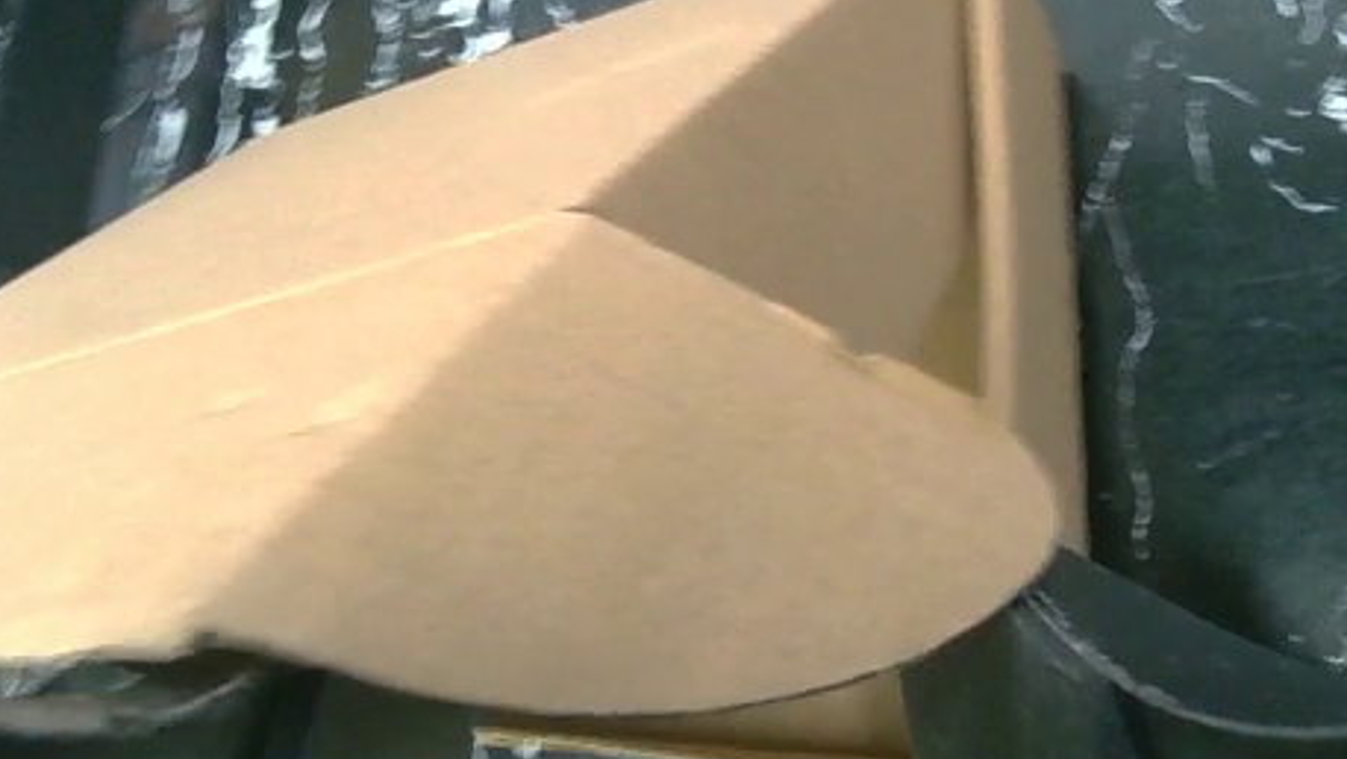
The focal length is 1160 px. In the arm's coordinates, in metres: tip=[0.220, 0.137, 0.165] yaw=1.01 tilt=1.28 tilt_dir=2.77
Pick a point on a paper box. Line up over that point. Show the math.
Paper box: pixel (507, 389)
Spot straight below the gripper: (686, 465)
Gap right in the image ~ 0.012 m (measured parallel to the ground, though from here the point appears left of the landing spot)
Gap up in the image ~ -0.004 m
Image right, in the arm's axes = (cos(yaw), sin(yaw)) = (cos(1.01), sin(1.01)) = (0.532, 0.847)
Image up, in the arm's axes = (-sin(yaw), cos(yaw)) = (-0.847, 0.532)
Move = gap right * image right + gap up * image up = 0.012 * (0.532, 0.847) + (-0.004) * (-0.847, 0.532) = (0.010, 0.008) m
New position = tip + move = (0.220, 0.137) + (0.010, 0.008) = (0.230, 0.145) m
Distance to move = sqrt(0.010**2 + 0.008**2) = 0.013 m
Lined up before moving (within 0.02 m)? 0.013 < 0.02, so yes
